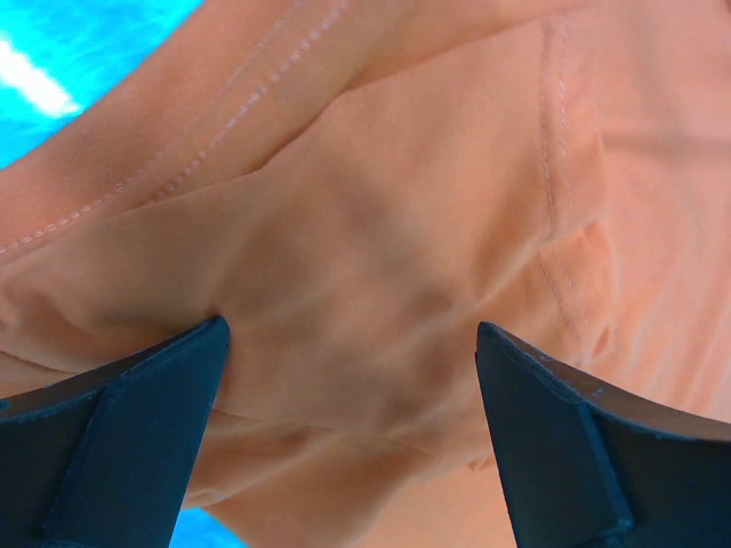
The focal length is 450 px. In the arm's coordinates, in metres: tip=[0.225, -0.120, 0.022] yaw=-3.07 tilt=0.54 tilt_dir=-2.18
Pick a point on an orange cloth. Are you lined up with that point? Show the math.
Orange cloth: pixel (359, 179)
Spot straight below the gripper: (344, 327)
Gap right in the picture: about 0.007 m
Gap up in the picture: about 0.048 m
Picture right, in the arm's axes = (cos(yaw), sin(yaw)) = (cos(-3.07), sin(-3.07)) = (-0.997, -0.072)
Picture up, in the arm's axes = (-sin(yaw), cos(yaw)) = (0.072, -0.997)
Move = gap right * picture right + gap up * picture up = 0.007 * (-0.997, -0.072) + 0.048 * (0.072, -0.997) = (-0.004, -0.048) m
Target = tip + move = (0.225, -0.120) + (-0.004, -0.048) = (0.221, -0.168) m
Distance to move = sqrt((-0.004)^2 + (-0.048)^2) = 0.048 m
Lined up (within 0.02 m)? 0.048 >= 0.02, so no
